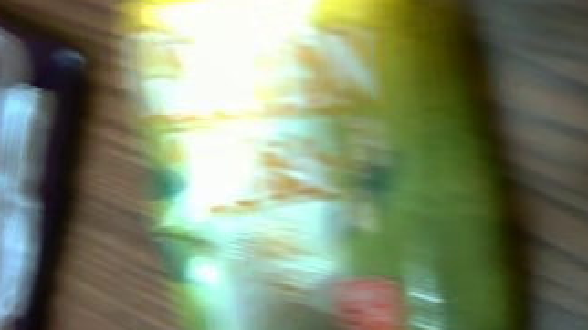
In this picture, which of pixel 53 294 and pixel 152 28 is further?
pixel 53 294

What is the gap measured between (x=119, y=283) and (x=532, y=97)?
138 mm

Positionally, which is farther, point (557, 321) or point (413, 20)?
point (557, 321)

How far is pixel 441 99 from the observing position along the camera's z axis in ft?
0.355

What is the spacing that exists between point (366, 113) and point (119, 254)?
0.116 meters

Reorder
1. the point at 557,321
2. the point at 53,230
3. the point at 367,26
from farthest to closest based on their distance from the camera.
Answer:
the point at 53,230, the point at 557,321, the point at 367,26

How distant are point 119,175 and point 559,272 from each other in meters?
0.127

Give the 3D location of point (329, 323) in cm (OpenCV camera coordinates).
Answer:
(0.7, 2.9, 10.6)

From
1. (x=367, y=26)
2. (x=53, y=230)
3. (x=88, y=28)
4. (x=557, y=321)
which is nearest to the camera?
(x=367, y=26)

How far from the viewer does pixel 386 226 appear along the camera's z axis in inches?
4.14

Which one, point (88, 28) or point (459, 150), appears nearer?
point (459, 150)

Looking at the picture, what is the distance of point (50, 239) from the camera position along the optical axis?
196mm

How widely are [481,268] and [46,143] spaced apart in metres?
0.121

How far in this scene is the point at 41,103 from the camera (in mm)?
162

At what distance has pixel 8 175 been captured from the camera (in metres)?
0.163

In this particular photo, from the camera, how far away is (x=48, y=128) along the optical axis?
16.8 cm

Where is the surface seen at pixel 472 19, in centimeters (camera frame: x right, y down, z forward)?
(3.9, -3.2, 12.7)

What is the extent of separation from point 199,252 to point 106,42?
0.087m

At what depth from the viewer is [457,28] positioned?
129mm

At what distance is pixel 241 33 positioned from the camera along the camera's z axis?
0.107 meters

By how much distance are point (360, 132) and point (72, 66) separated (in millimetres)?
100

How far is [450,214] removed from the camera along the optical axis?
0.109 metres

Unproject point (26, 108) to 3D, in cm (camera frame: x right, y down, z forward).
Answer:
(-6.6, -1.4, 15.8)
